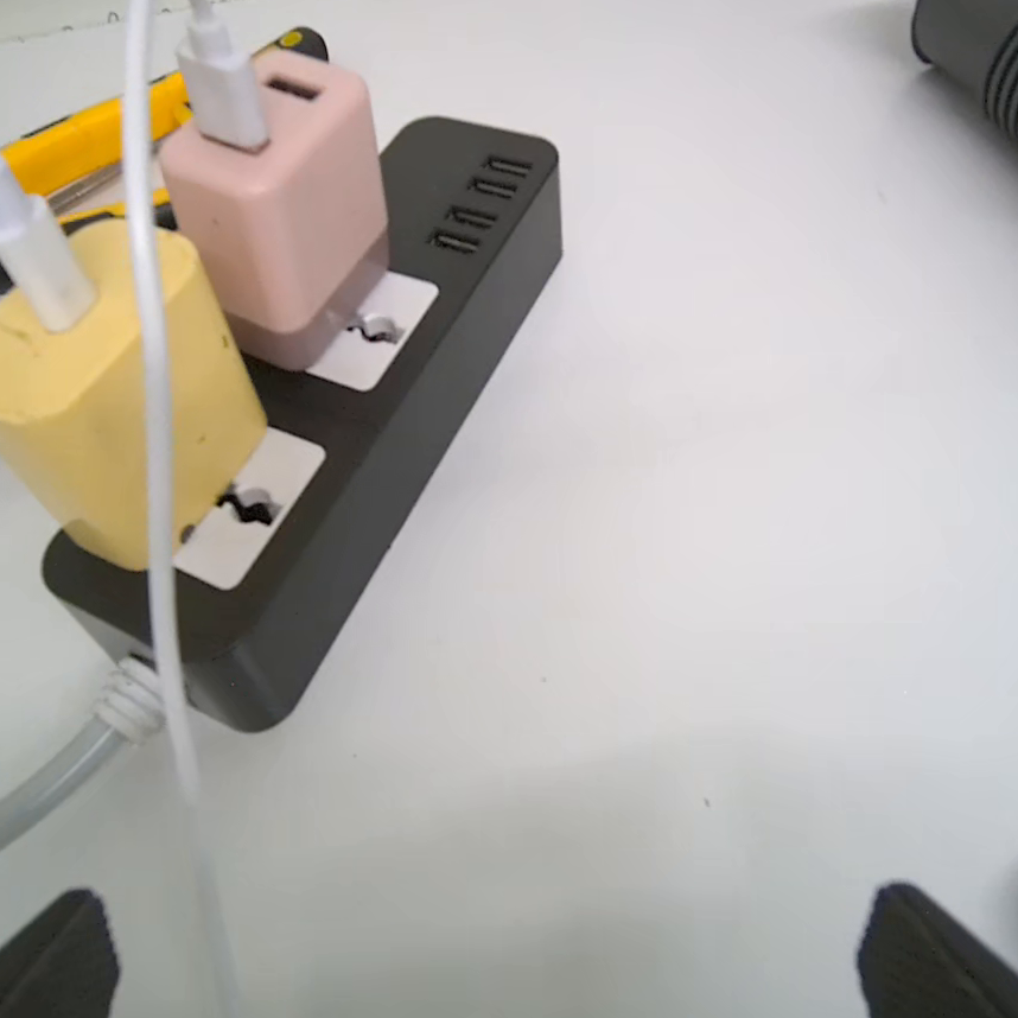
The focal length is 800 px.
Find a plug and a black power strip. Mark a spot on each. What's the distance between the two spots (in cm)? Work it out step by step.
Plug: at (279, 212), depth ~ 14.0 cm
Black power strip: at (469, 178), depth ~ 20.6 cm
Difference across the image ~ 4.3 cm
Depth difference = 20.6 - 14.0 = 6.6 cm
Distance = sqrt(difference across the image**2 + depth difference**2) = sqrt(4.3**2 + 6.6**2) = 7.9 cm
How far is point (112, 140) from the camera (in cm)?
27.2
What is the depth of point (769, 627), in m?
0.16
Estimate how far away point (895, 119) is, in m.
0.26
